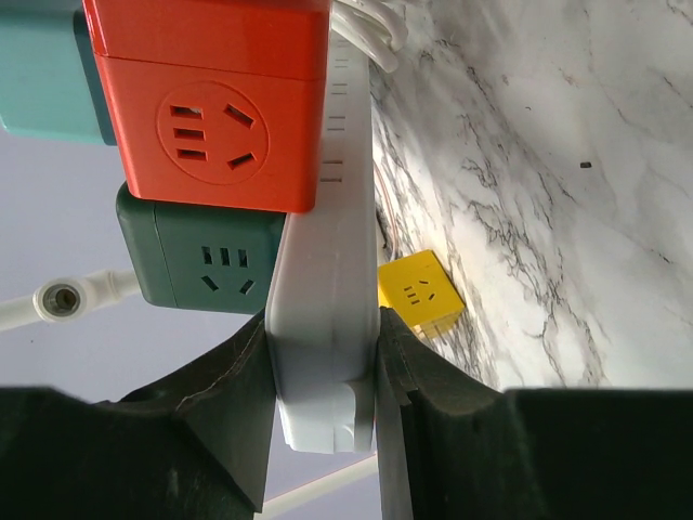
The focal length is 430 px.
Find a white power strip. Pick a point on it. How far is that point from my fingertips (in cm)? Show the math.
Where the fingertips would meet: at (331, 318), depth ≈ 14.9 cm
White power strip: at (323, 316), depth ≈ 11.0 cm
Forward = object depth - fingertip depth = 11.0 - 14.9 = -3.9 cm
Right of the fingertips ≈ 0.0 cm
Down from the fingertips ≈ -0.5 cm
Straight-line distance = √(forward² + right² + down²) = √((-3.9)² + 0.0² + (-0.5)²) = 3.9 cm
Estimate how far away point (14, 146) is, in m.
0.691
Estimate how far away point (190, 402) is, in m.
0.070
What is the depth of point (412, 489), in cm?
6.9
